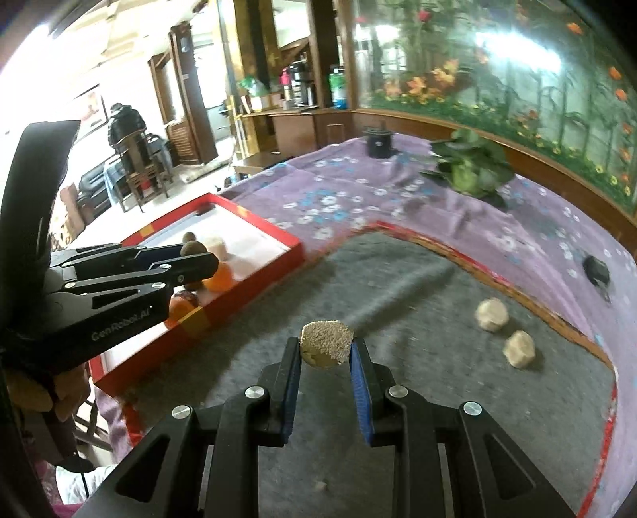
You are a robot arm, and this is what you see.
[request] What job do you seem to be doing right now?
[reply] I seem to be picking up pale chunks from the table, perhaps to move them to the tray.
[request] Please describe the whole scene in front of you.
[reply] A table with a purple floral cloth and a grey mat holds a few pale chunks, one of them at the tips of a black gripper, with a tray of round items to the left. Another black gripper is over by the tray. Behind the table are a glossy panel showing plants and flowers, wooden shelving, and a bright area with a wooden chair.
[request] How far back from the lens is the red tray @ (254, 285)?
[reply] The z-distance from the camera to the red tray @ (254, 285) is 0.232 m.
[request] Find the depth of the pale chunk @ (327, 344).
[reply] Seen from the camera, the pale chunk @ (327, 344) lies at a depth of 0.115 m.
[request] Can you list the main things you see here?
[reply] Pale chunks, a tray of round items, a grey mat, a floral cloth, a leafy plant, a chair, gripper arms.
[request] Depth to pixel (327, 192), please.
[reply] The distance between the lens and pixel (327, 192) is 0.387 m.
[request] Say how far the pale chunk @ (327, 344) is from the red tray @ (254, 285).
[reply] distance from the pale chunk @ (327, 344) to the red tray @ (254, 285) is roughly 0.137 m
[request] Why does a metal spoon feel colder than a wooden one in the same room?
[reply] Metal conducts heat away from your hand faster than wood does, even though both are at the same temperature.
